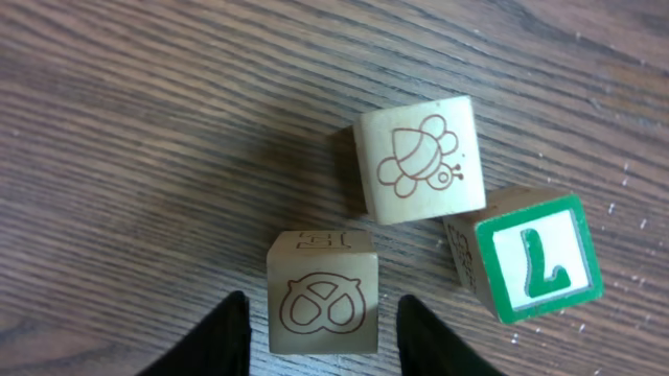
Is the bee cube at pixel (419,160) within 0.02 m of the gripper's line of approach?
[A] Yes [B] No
B
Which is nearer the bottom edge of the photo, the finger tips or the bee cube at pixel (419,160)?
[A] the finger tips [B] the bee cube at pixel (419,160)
A
